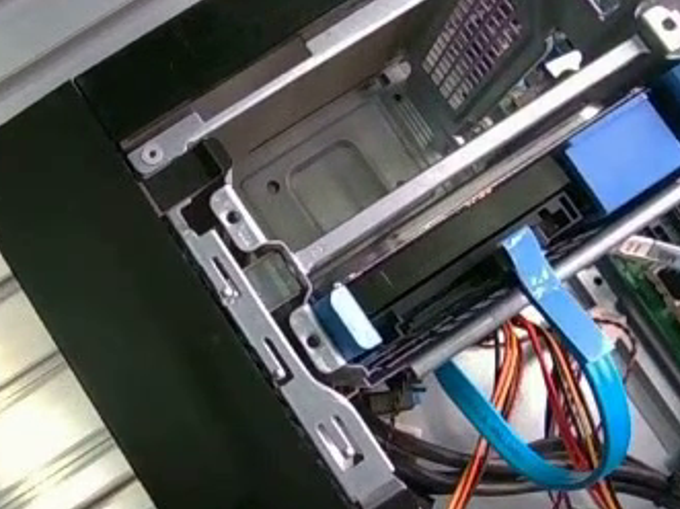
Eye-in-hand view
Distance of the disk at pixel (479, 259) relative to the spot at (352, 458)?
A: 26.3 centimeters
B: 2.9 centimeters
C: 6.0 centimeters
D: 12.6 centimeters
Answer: C
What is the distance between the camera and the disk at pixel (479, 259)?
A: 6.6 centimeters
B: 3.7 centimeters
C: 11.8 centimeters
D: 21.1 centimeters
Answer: D
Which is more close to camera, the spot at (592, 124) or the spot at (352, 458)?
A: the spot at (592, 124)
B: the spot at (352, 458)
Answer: B
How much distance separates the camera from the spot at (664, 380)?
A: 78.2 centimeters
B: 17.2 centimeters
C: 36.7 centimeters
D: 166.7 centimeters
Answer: C
